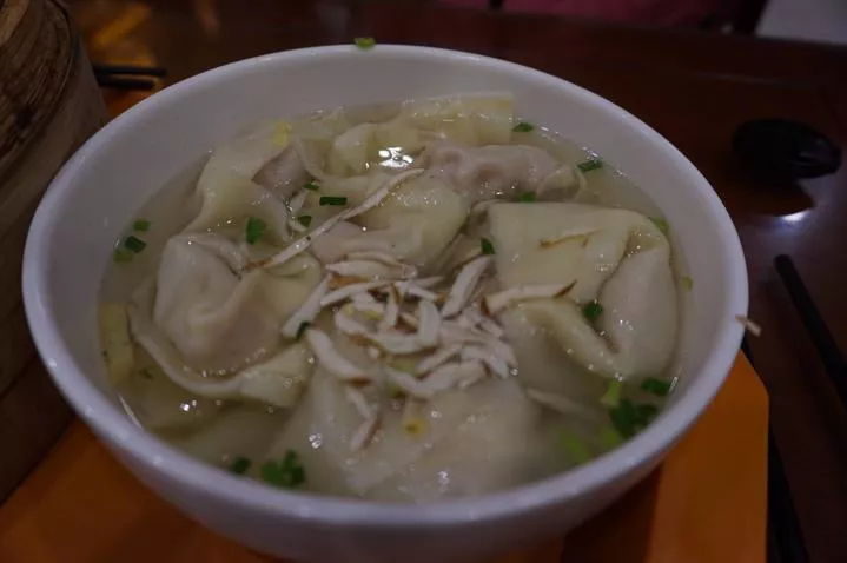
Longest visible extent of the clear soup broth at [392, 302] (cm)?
16.4 centimeters
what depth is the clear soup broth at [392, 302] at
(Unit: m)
0.313 meters
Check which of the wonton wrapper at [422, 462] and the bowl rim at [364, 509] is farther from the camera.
the wonton wrapper
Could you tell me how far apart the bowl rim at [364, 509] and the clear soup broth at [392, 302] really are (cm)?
8.2 centimeters
